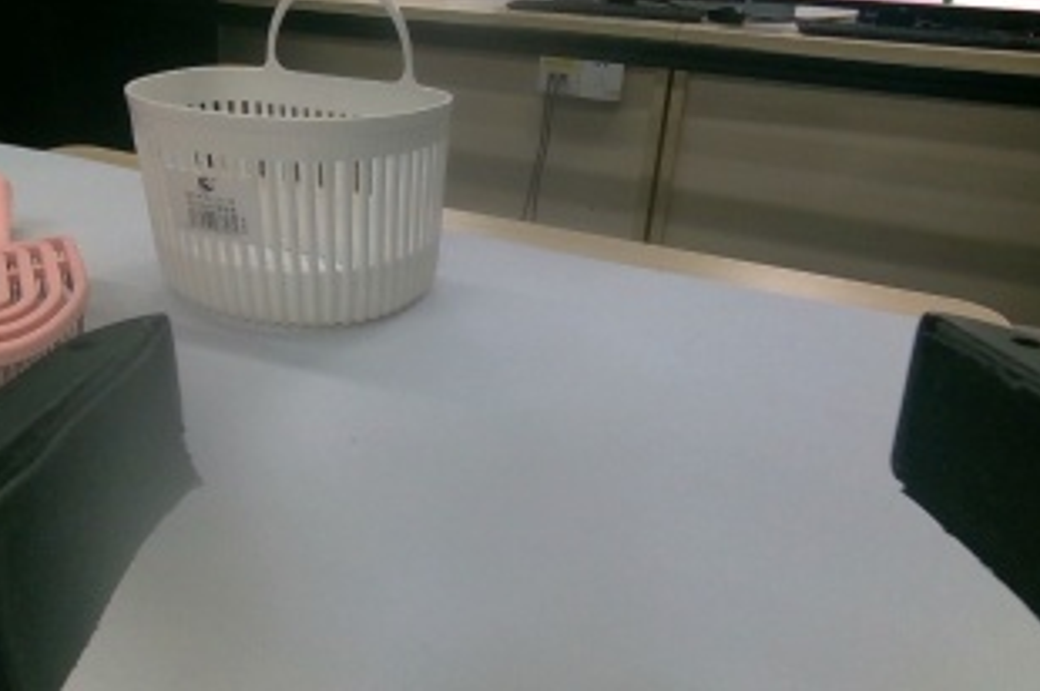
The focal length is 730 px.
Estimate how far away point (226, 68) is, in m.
0.41
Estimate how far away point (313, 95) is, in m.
0.41
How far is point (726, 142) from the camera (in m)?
1.45
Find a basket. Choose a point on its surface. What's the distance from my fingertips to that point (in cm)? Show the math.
Where the fingertips would meet: pixel (529, 329), depth ≈ 11.2 cm
Basket: pixel (293, 162), depth ≈ 30.4 cm
Ahead = object depth - fingertip depth = 30.4 - 11.2 = 19.2 cm
Right of the fingertips ≈ -8.3 cm
Down from the fingertips ≈ -5.8 cm
Distance = √(ahead² + right² + down²) = √(19.2² + (-8.3)² + (-5.8)²) = 21.7 cm
